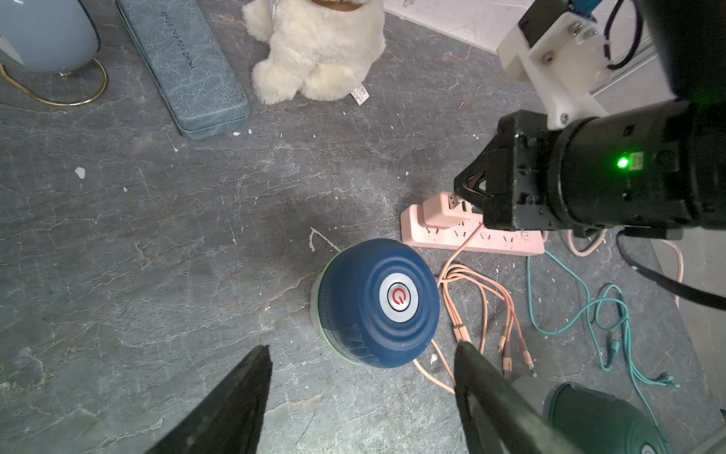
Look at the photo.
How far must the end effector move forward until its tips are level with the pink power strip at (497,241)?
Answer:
~227 millimetres
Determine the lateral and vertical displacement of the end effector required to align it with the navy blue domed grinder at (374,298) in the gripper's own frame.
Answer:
right by 8 millimetres; down by 28 millimetres
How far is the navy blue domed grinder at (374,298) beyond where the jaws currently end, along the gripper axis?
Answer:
~60 millimetres
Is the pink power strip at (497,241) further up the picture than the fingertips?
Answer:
yes
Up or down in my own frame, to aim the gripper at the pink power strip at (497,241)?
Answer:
down
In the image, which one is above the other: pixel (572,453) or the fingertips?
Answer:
the fingertips
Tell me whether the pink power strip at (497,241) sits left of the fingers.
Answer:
no
